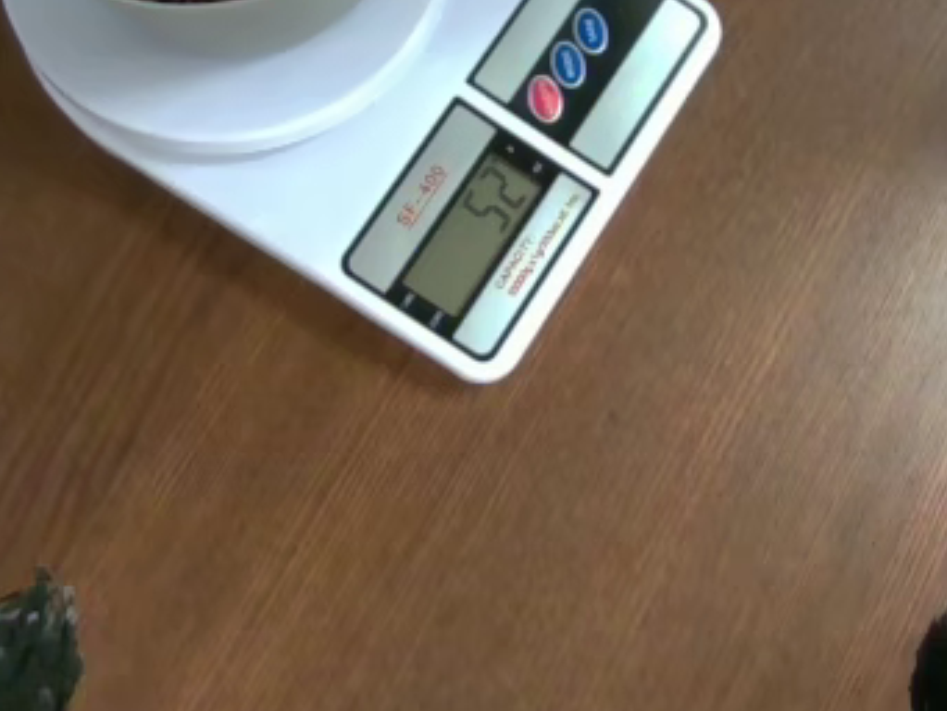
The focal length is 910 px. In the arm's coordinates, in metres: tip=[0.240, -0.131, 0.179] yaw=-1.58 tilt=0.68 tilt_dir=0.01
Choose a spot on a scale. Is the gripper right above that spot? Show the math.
Scale: at (412, 151)
Where the gripper would land: (514, 575)
Offset right in the image ~ -0.032 m
Offset up in the image ~ 0.130 m
Image right, in the arm's axes = (cos(yaw), sin(yaw)) = (cos(-1.58), sin(-1.58)) = (-0.009, -1.000)
Image up, in the arm's axes = (-sin(yaw), cos(yaw)) = (1.000, -0.009)
Move = offset right * image right + offset up * image up = -0.032 * (-0.009, -1.000) + 0.130 * (1.000, -0.009) = (0.130, 0.031) m
New position = tip + move = (0.240, -0.131) + (0.130, 0.031) = (0.370, -0.100) m
Distance to move = sqrt(0.130**2 + 0.031**2) = 0.134 m
Lined up (within 0.02 m)? 0.134 >= 0.02, so no
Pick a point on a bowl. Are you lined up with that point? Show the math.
Bowl: at (215, 26)
Where the gripper would land: (514, 575)
Offset right in the image ~ -0.081 m
Offset up in the image ~ 0.146 m
Image right, in the arm's axes = (cos(yaw), sin(yaw)) = (cos(-1.58), sin(-1.58)) = (-0.009, -1.000)
Image up, in the arm's axes = (-sin(yaw), cos(yaw)) = (1.000, -0.009)
Move = offset right * image right + offset up * image up = -0.081 * (-0.009, -1.000) + 0.146 * (1.000, -0.009) = (0.147, 0.080) m
New position = tip + move = (0.240, -0.131) + (0.147, 0.080) = (0.387, -0.051) m
Distance to move = sqrt(0.147**2 + 0.080**2) = 0.167 m
Lined up (within 0.02 m)? 0.167 >= 0.02, so no
